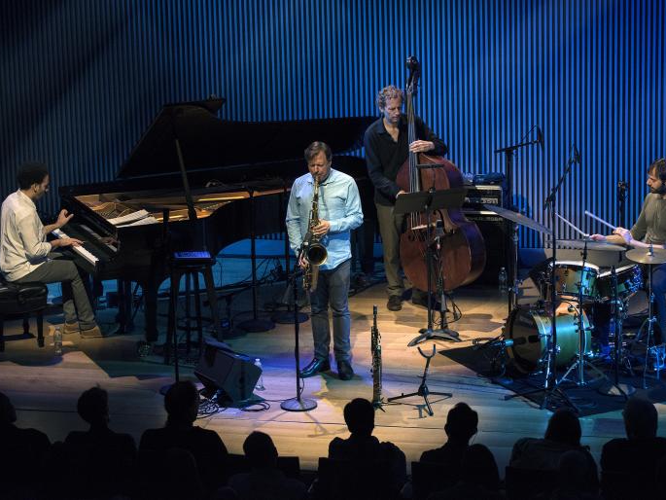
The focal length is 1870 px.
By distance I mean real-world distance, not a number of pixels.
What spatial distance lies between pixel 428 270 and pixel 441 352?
65 centimetres

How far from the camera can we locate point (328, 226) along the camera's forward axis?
476 inches

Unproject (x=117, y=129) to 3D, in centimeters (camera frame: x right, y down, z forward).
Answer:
(-277, -154, 2400)

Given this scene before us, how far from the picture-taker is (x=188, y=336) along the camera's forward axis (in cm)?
1428

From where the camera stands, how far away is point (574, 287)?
12680mm

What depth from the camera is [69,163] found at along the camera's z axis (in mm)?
24502

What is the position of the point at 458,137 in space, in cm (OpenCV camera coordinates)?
(142, -128, 2121)

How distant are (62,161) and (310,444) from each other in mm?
14506

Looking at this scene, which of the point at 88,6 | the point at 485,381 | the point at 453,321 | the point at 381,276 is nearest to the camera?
the point at 485,381

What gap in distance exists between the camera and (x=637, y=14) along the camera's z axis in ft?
63.7

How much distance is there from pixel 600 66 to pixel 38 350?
776cm

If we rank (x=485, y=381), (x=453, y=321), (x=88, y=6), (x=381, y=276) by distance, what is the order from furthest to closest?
(x=88, y=6) > (x=381, y=276) > (x=453, y=321) > (x=485, y=381)

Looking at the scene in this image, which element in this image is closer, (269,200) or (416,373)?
(416,373)

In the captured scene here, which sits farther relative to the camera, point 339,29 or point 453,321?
point 339,29

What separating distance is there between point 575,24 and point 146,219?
272 inches

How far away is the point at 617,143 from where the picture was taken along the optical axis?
20.0m

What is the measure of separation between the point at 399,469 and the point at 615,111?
12.5 metres

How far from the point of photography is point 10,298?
14.6m

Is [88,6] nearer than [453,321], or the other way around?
[453,321]

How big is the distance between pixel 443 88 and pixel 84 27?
17.2 ft

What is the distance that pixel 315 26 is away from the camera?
22.0 meters

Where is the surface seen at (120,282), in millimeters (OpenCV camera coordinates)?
(-1752, 268, 15376)

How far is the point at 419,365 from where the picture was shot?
44.2 feet
